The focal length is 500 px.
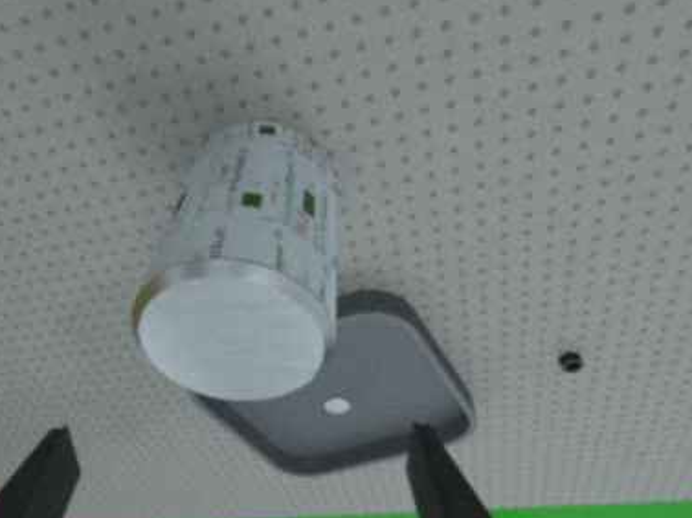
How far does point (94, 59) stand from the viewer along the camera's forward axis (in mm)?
214

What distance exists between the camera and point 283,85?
0.227 metres

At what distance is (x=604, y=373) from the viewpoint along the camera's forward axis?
36.3cm

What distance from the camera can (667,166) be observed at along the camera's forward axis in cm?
26.2

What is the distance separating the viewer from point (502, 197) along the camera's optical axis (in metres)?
0.270

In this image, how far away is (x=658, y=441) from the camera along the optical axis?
1.368 ft

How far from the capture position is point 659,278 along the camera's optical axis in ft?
1.011

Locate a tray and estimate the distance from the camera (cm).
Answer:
(371, 390), 36.8 cm

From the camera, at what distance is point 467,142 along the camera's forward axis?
249mm

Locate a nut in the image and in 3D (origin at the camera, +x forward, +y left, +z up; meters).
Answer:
[571,362], at (0.354, -0.145, -0.069)

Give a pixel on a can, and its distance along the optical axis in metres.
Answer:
(245, 269), 0.154 metres
